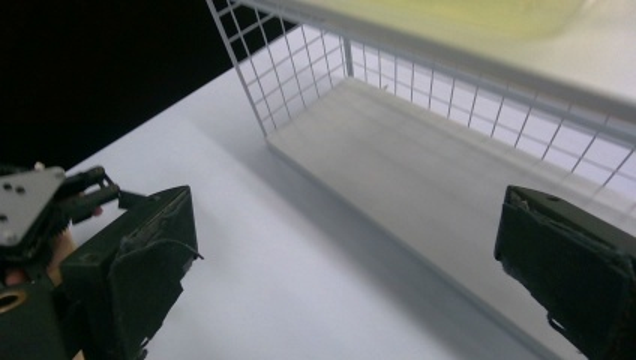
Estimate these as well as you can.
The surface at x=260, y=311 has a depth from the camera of 11.3 in.
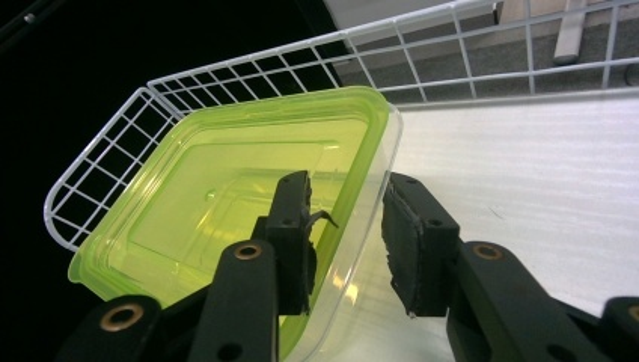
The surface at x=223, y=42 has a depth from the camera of 49.1 in.
